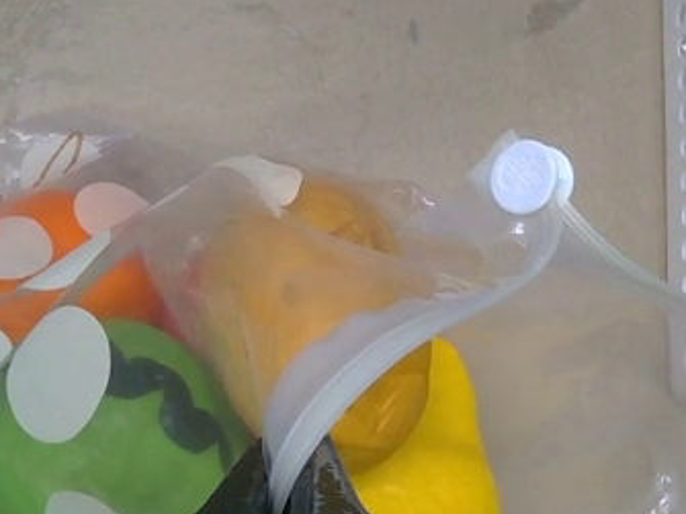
The 3D distance between point (332, 46) and the zip-top bag at (605, 383) comes to 18.3 centimeters.
The 3D distance between point (539, 453) and point (269, 101) comes to 18.3 centimeters.
The 3D distance between point (5, 257) and point (31, 379) comes to 5.7 centimeters.
